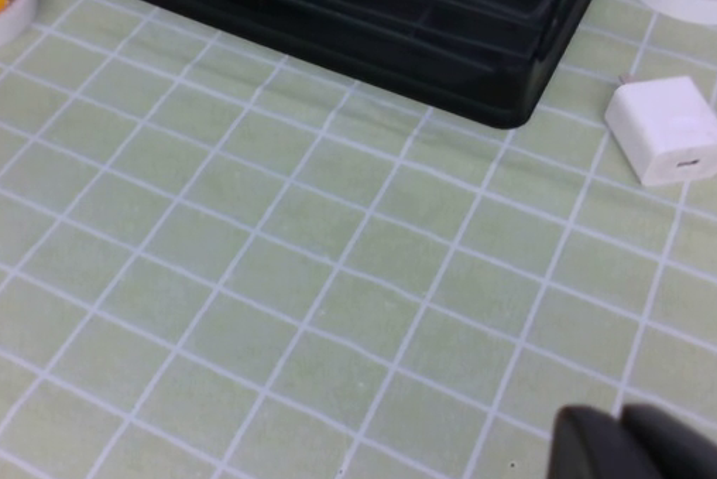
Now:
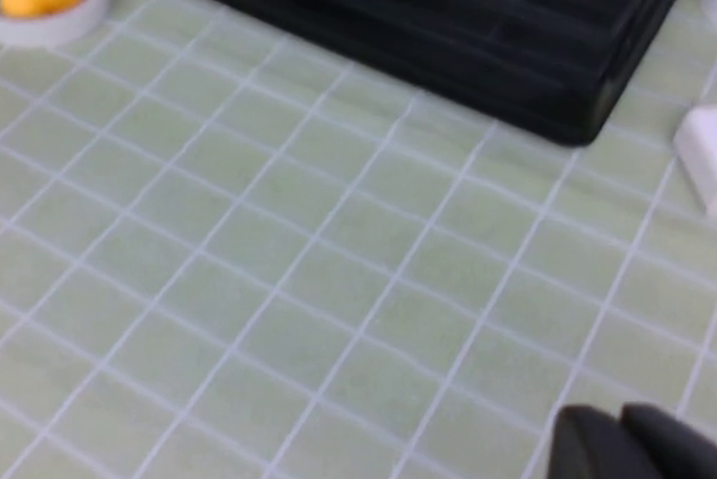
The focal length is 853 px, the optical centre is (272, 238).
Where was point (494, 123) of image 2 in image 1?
[428, 109]
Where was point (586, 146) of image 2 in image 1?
[519, 126]
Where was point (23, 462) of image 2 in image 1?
out of view
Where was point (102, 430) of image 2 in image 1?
[47, 440]
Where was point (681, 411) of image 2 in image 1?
[625, 383]
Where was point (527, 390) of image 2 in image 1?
[473, 370]
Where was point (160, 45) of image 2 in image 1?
[90, 48]
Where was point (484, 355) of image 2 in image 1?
[430, 338]
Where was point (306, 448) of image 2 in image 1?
[257, 443]
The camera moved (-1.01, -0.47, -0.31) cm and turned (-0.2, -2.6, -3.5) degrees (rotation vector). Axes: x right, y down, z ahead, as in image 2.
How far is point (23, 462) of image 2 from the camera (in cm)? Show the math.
Match in image 1: out of view, so can't triangulate
Depth ≈ 38.0 cm
